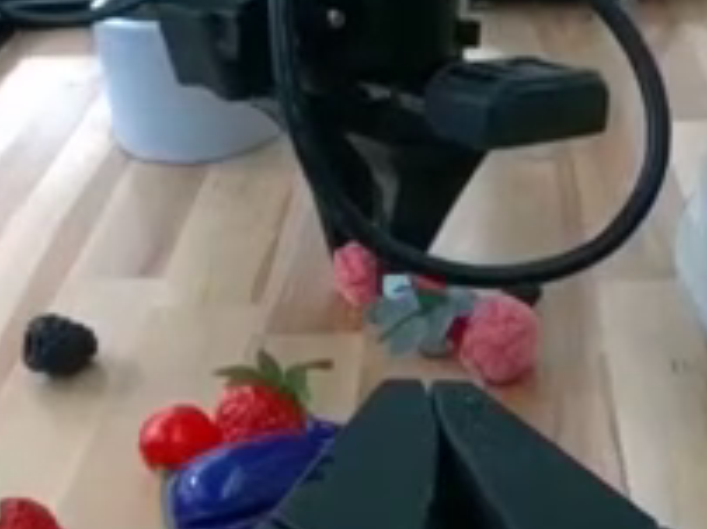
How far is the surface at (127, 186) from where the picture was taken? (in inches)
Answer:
It's 20.8 inches away.
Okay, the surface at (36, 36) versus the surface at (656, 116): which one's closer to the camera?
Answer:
The surface at (656, 116) is closest.
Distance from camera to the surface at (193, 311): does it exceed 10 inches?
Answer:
Yes.
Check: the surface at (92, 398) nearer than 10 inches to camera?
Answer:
No.
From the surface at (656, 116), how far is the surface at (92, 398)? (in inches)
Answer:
About 8.3 inches, straight-line.
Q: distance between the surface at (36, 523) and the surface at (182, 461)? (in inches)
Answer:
About 2.0 inches.
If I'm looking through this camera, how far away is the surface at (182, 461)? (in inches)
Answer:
Roughly 13.8 inches from the viewpoint.
